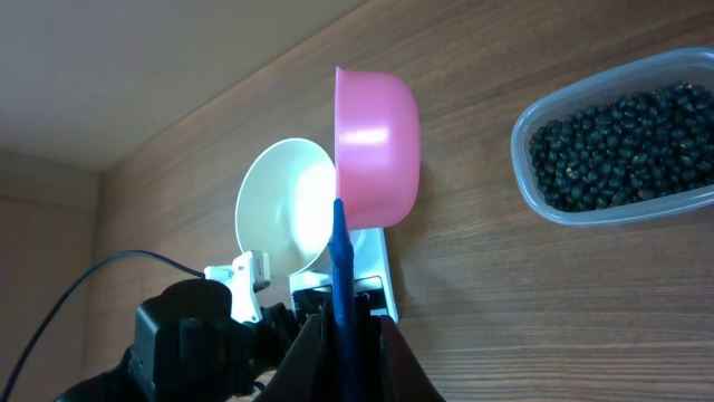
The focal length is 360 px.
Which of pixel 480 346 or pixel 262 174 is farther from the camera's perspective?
pixel 262 174

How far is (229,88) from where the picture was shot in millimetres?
719

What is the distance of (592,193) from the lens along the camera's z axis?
0.982ft

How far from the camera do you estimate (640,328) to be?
30.8 cm

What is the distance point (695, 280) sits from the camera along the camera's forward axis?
295 millimetres

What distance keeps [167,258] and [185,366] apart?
19.59 inches

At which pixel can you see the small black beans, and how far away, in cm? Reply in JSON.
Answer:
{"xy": [625, 145], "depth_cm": 29.1}

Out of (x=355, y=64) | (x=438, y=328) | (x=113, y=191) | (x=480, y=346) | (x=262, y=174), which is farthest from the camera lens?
(x=113, y=191)

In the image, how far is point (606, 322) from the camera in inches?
12.68

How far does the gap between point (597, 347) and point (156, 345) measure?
0.370 m

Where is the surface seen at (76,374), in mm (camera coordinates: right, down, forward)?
(-659, 414, 852)

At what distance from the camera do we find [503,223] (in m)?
0.386

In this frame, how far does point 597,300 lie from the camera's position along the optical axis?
32.8 centimetres

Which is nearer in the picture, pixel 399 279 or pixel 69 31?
pixel 399 279

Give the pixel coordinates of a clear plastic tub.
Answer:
(533, 201)

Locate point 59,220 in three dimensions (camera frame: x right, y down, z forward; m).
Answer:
(-0.732, 0.050, 0.892)

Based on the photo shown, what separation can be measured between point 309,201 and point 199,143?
1.252 feet

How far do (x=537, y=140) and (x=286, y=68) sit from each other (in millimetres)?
450

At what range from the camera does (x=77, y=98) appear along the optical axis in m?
0.692

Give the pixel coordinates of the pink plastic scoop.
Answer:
[377,145]
